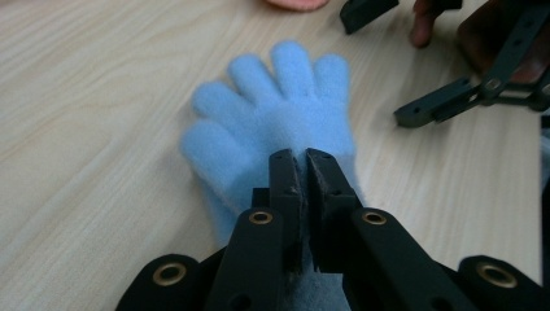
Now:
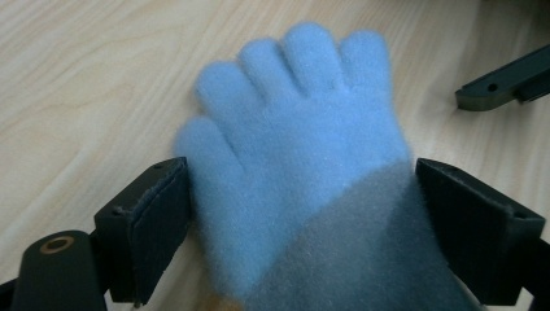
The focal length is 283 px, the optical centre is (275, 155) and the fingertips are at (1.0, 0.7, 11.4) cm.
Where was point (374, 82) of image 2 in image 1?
[336, 95]
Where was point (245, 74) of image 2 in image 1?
[235, 88]
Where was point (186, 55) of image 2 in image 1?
[195, 73]
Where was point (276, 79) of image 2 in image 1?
[263, 87]
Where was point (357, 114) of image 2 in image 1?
[322, 116]
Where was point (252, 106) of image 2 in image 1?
[244, 110]
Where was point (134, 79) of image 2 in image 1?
[154, 89]
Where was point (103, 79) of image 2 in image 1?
[129, 87]
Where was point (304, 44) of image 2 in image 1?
[287, 58]
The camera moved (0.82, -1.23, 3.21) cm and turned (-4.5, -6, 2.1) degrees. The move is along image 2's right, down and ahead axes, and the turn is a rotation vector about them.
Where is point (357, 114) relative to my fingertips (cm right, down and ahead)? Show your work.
In image 1: (322, 116)
Lens distortion: small, but there's too little parallax to triangulate reliably
Depth ≈ 8.8 cm
Right of the camera = (x - centre x) * depth / focal length = (357 - 275) * 8.8 / 283 = 2.5 cm
Down from the camera = (y - centre y) * depth / focal length = (114 - 155) * 8.8 / 283 = -1.3 cm
From the fingertips = (right, down, depth) - fingertips = (2.5, -1.3, 8.8) - (1.0, 0.7, 11.4) = (1.5, -2.0, -2.6) cm
Would the fingertips close on that exact spot? no
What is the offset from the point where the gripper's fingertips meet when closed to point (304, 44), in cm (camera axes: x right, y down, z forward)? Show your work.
In image 1: (287, 58)
Lens distortion: too large to triangulate
Depth ≈ 9.7 cm
Right of the camera = (x - centre x) * depth / focal length = (304 - 275) * 9.7 / 283 = 1.0 cm
Down from the camera = (y - centre y) * depth / focal length = (44 - 155) * 9.7 / 283 = -3.8 cm
From the fingertips = (right, down, depth) - fingertips = (1.0, -3.8, 9.7) - (1.0, 0.7, 11.4) = (0.0, -4.5, -1.7) cm
Would the fingertips close on that exact spot? no
